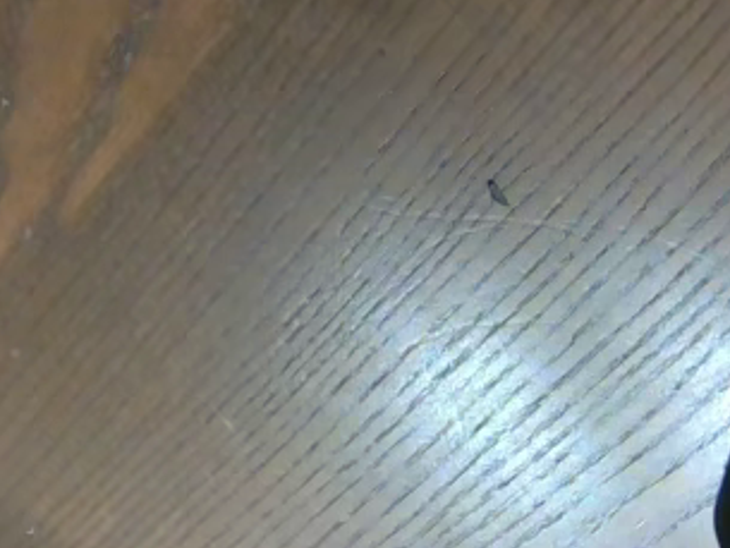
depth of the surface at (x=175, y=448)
20.1 cm.
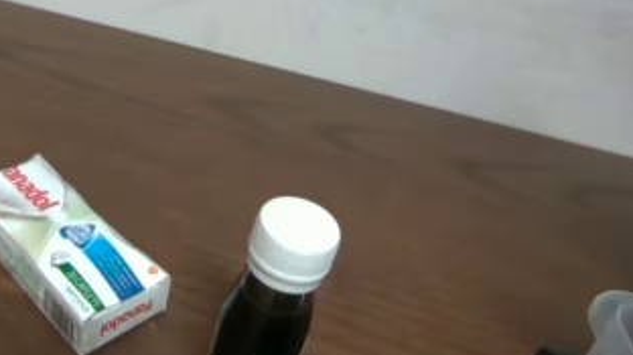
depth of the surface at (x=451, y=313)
39.7 cm.
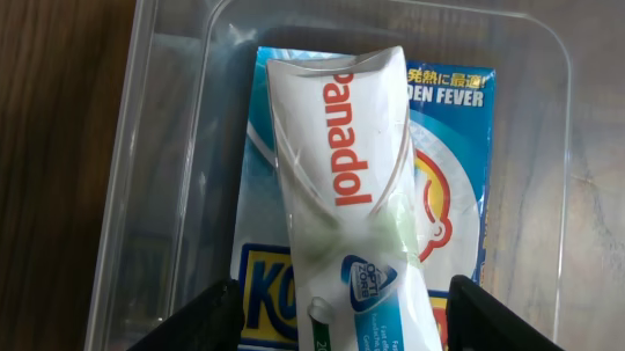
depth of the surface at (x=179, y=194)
18.7 cm.
